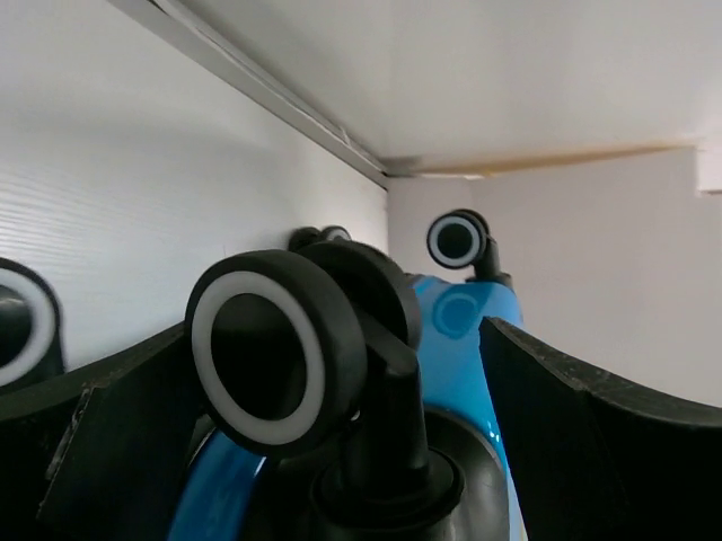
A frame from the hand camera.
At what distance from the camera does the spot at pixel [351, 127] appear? 64.4 cm
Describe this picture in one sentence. A close-up from between two dark gripper fingers shows black caster wheels with pale rings attached to a blue and black object, with white and pale walls or panels around it.
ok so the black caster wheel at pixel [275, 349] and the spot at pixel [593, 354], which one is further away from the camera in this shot the spot at pixel [593, 354]
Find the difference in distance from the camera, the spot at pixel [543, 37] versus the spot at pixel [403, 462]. 27.4 cm
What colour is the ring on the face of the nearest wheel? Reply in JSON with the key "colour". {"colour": "grey"}
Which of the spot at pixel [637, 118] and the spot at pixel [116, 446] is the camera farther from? the spot at pixel [637, 118]
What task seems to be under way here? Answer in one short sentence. The gripper seems to be reaching for or taking hold of a caster wheel, though a single photo can't confirm it.
